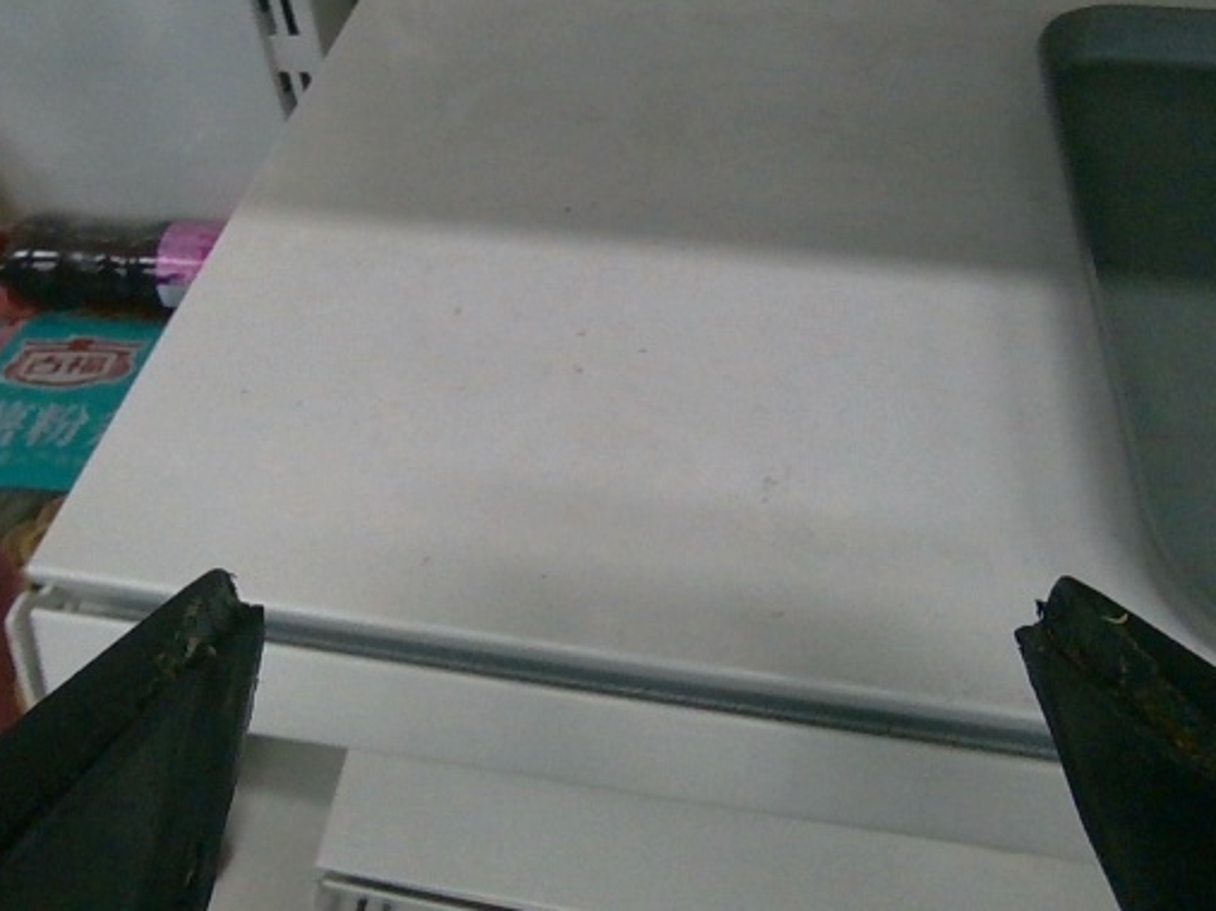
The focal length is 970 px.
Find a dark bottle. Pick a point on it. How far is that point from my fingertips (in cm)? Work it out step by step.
Where the fingertips would meet: at (644, 610), depth: about 10.0 cm
Dark bottle: at (99, 250), depth: about 60.0 cm
Forward = object depth - fingertip depth = 60.0 - 10.0 = 50.0 cm
Right of the fingertips: about -29.5 cm
Down from the fingertips: about -11.1 cm
Total distance = sqrt(forward^2 + right^2 + down^2) = sqrt(50.0^2 + (-29.5)^2 + (-11.1)^2) = 59.1 cm
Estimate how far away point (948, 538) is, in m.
0.235
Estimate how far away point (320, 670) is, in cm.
22.4
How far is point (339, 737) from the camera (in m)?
0.231
